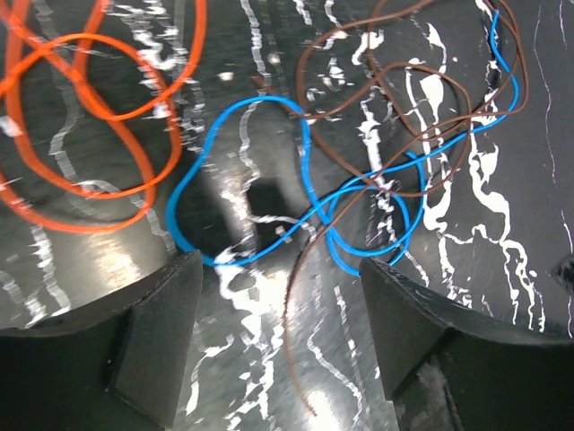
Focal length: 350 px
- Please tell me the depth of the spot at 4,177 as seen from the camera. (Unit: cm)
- about 16.0 cm
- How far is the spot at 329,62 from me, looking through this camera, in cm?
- about 18.9 cm
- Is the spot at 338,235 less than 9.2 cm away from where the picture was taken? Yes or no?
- no
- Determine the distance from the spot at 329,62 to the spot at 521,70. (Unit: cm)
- about 13.0 cm
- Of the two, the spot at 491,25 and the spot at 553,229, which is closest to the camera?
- the spot at 491,25
